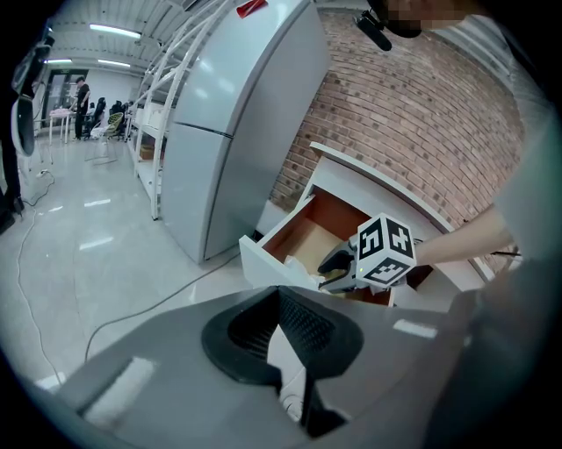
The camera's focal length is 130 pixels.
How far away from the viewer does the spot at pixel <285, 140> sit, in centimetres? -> around 73.0 centimetres
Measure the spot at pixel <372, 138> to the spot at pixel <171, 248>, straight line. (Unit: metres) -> around 1.433 metres
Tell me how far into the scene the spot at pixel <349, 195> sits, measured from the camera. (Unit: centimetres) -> around 30.8 centimetres
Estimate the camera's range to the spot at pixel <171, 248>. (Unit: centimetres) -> around 69.7 centimetres
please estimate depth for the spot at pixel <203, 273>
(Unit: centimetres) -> around 68.7 centimetres
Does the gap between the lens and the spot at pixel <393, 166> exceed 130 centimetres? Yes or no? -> no
